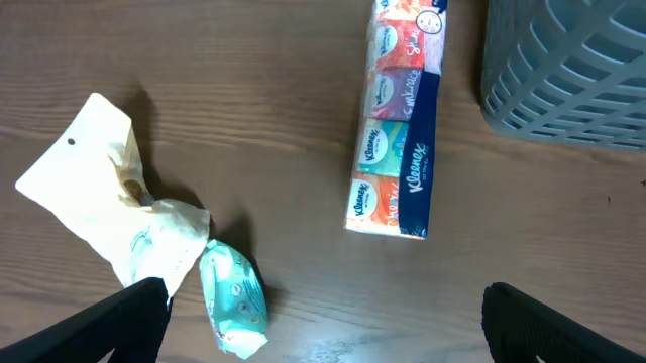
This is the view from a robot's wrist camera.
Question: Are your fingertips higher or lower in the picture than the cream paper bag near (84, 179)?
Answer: In the picture, the fingertips appear lower than the cream paper bag near (84, 179).

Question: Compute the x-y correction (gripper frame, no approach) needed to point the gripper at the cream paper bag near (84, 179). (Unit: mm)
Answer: The in-plane displacement from the gripper axis to the cream paper bag near (84, 179) amounts to 265 mm left and 84 mm down.

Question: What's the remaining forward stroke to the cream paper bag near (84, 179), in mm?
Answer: Roughly 251 mm.

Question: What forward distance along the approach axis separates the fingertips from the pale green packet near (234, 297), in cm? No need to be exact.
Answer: Looks like 17 cm.

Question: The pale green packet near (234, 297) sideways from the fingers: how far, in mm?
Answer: For the pale green packet near (234, 297): 87 mm left.

